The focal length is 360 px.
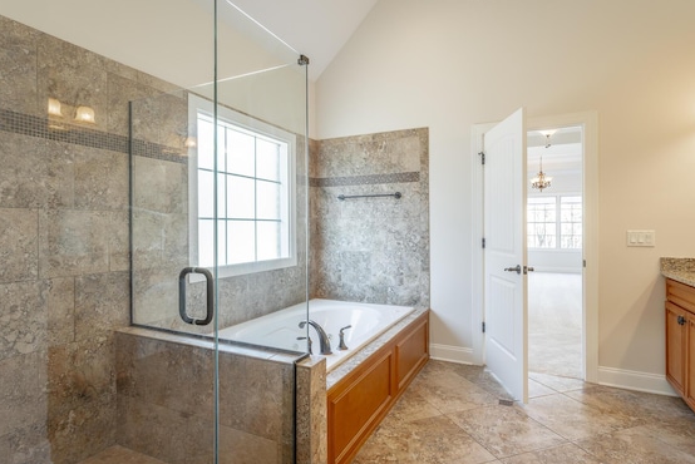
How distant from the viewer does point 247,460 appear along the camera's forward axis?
4.95 ft

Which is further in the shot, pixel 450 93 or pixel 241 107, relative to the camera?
pixel 450 93

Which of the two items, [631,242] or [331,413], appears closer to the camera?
[331,413]

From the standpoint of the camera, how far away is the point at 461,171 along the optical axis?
3061 mm

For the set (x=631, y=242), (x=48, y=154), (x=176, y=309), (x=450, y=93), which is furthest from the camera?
(x=450, y=93)

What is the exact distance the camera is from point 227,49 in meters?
2.47

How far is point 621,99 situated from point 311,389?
2.84 metres

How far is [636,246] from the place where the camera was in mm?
2578

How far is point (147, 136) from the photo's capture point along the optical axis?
6.61ft

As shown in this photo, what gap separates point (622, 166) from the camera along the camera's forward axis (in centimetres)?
260

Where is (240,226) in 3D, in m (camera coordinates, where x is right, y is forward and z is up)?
(-0.61, 2.06, 0.03)

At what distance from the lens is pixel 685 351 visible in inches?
87.2

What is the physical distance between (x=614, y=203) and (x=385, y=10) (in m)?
2.47

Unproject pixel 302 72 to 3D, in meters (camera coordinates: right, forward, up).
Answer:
(-0.26, 2.13, 0.92)

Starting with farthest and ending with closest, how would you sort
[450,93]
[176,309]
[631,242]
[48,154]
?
1. [450,93]
2. [631,242]
3. [176,309]
4. [48,154]

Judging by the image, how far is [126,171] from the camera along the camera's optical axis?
1.94 m

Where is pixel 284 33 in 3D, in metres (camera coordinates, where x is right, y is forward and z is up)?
(-0.51, 2.97, 1.60)

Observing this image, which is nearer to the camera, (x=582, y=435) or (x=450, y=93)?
(x=582, y=435)

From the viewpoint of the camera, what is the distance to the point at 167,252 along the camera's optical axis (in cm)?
205

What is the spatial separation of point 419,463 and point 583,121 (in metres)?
2.54

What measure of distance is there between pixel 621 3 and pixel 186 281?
11.3ft

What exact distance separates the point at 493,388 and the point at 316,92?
300cm

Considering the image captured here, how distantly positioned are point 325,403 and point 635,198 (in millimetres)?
2531
